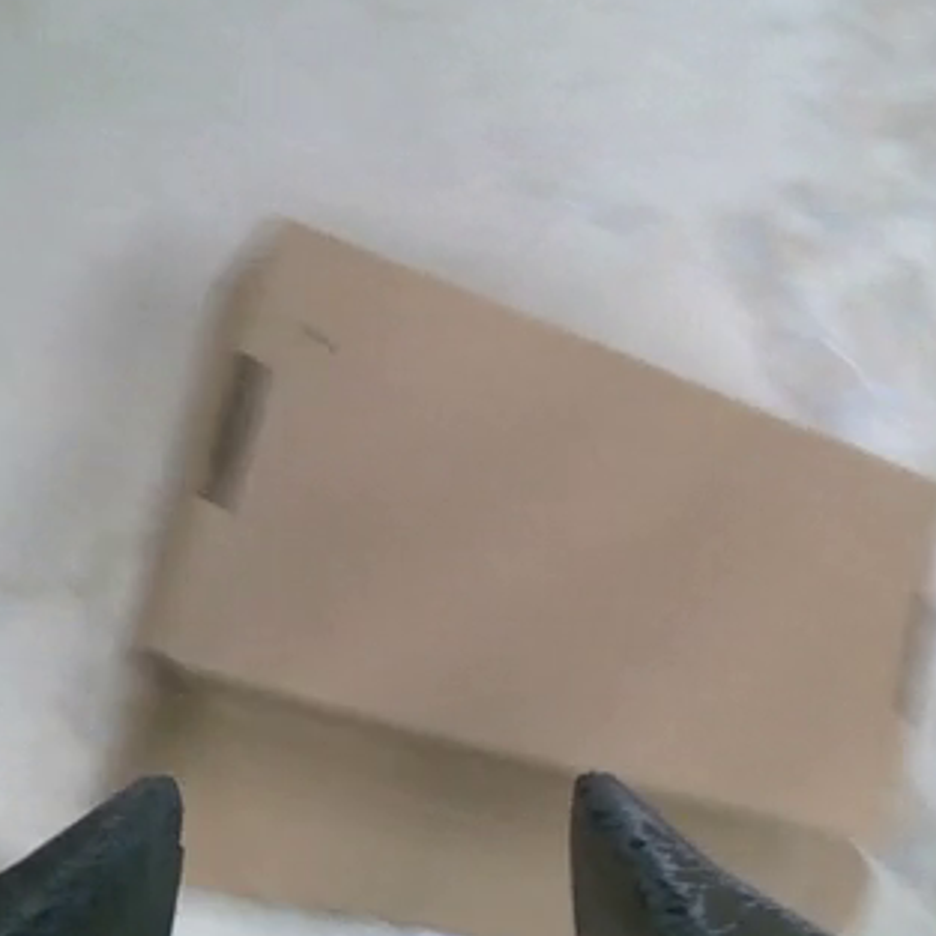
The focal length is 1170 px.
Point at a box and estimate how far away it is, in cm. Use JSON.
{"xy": [479, 560], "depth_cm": 24.5}
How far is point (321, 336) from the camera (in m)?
0.234
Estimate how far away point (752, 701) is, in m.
0.270
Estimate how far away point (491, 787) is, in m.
0.301
